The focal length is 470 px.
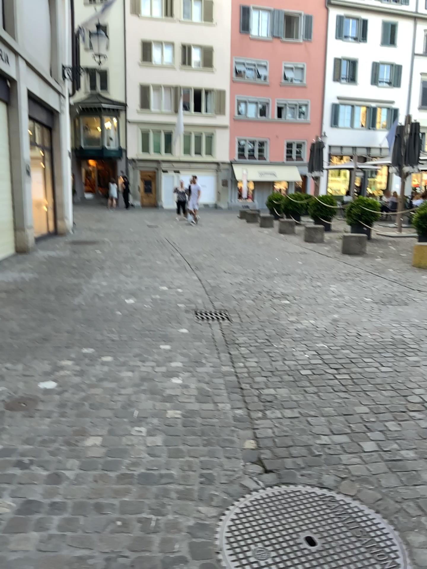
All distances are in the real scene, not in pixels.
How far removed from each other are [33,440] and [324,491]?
58.0 inches

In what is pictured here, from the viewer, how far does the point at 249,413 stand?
284 centimetres

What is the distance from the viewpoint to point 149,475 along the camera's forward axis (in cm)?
218

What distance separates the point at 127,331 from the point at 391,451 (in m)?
2.63

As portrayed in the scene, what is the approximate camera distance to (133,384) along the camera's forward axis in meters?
3.20

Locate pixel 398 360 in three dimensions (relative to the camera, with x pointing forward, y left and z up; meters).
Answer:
(3.69, -1.45, -0.64)

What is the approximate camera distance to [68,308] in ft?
16.0

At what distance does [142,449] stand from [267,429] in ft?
2.34

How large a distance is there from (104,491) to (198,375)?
1.43 m

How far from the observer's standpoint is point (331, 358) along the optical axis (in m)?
3.76

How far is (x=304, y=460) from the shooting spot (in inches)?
92.3

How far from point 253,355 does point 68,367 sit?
56.7 inches

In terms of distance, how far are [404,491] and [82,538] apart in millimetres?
1375

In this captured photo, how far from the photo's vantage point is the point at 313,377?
3.37 metres

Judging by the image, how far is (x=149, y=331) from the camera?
4.39 meters

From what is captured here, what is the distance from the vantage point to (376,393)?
10.1ft

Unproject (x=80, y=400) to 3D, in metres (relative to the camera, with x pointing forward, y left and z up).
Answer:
(2.92, 0.82, -0.76)

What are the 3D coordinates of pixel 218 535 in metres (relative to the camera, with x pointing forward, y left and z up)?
(1.83, -0.02, -1.00)
